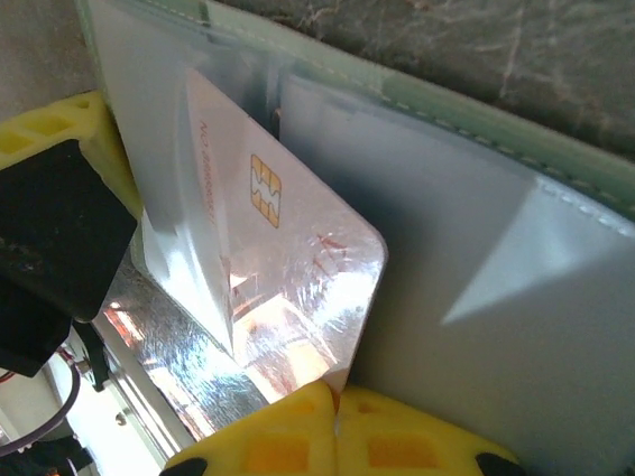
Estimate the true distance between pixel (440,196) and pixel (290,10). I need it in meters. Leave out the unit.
0.04

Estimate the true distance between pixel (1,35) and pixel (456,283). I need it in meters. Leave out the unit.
0.25

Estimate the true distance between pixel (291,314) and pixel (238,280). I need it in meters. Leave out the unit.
0.02

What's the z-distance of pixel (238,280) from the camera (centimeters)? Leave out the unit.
11

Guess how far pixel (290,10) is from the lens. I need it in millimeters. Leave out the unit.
76

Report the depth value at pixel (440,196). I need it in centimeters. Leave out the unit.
6

